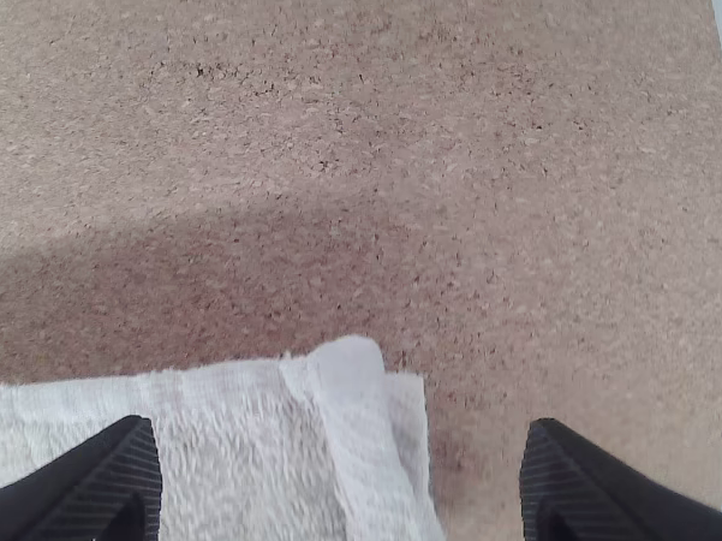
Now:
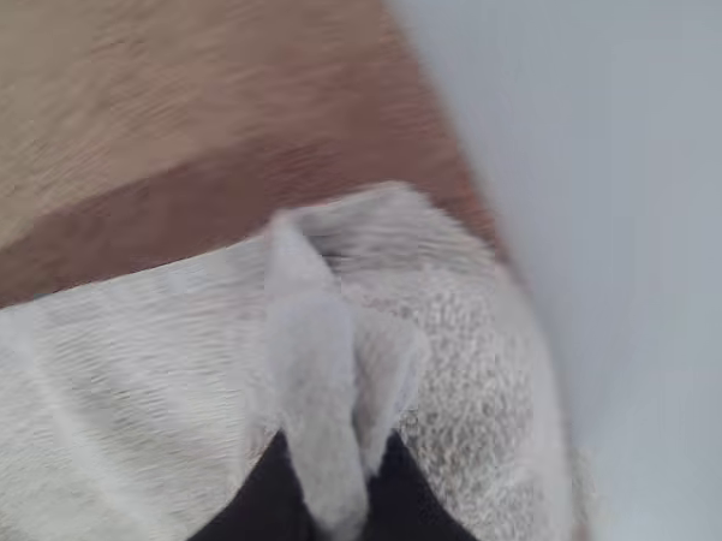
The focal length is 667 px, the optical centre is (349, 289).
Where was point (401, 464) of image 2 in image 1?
on the gripper
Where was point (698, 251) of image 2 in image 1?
out of view
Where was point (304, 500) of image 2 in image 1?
on the gripper
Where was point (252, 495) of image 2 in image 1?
on the gripper
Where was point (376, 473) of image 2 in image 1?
on the gripper
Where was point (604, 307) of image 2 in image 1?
out of view
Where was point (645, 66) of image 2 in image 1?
out of view
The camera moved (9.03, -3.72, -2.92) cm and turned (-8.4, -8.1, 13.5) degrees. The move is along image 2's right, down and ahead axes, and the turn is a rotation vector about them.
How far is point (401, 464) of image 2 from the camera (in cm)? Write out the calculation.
In image 1: it moves with the camera, so can't triangulate
Depth ≈ 7.6 cm
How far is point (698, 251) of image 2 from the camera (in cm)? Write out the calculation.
In image 1: out of view, so can't triangulate
Depth ≈ 14.7 cm
